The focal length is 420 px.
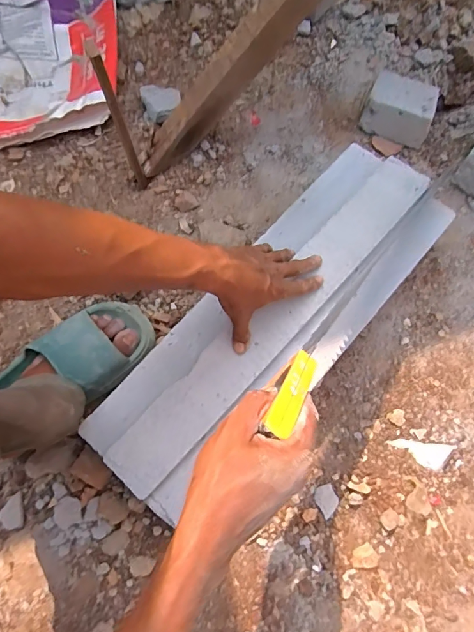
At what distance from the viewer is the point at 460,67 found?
0.807 meters

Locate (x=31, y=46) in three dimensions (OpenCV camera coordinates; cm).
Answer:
(-40.7, -53.5, 82.5)

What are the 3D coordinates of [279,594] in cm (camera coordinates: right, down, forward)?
(5.8, 38.0, 56.9)

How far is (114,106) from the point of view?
0.621 m

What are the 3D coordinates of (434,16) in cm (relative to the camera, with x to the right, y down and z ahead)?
(39.6, -60.0, 83.4)

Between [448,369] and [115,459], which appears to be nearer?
[115,459]

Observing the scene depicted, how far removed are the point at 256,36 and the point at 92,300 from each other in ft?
1.525

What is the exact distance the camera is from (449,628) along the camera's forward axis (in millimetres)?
551

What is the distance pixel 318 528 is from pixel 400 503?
0.402ft

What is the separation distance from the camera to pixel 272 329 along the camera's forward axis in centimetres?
55.5

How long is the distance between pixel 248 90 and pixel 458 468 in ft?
2.438

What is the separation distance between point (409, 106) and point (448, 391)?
0.473 metres

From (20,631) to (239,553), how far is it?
29.7cm

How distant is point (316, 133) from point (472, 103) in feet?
1.058

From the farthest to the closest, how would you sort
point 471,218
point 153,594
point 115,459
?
point 471,218 → point 115,459 → point 153,594

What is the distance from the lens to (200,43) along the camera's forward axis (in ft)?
2.740

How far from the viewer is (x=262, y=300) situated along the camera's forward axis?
49.3 cm

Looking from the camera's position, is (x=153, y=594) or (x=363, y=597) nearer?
(x=153, y=594)

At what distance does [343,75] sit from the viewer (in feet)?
2.672

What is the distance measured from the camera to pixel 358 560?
1.884 ft

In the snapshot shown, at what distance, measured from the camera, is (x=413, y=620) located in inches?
21.78

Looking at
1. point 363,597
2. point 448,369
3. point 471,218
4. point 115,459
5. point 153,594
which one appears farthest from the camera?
point 471,218

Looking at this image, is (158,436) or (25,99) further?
(25,99)
